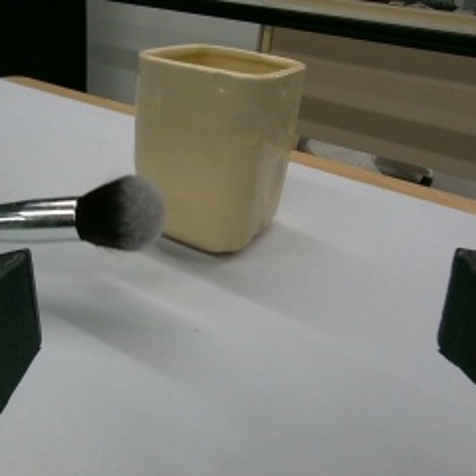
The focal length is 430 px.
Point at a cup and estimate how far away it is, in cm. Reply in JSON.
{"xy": [219, 94], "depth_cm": 21.4}
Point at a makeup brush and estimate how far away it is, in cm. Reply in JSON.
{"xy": [114, 217], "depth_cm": 18.0}
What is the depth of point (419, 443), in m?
0.17
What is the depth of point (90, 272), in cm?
24.4
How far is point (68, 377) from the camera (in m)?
0.18
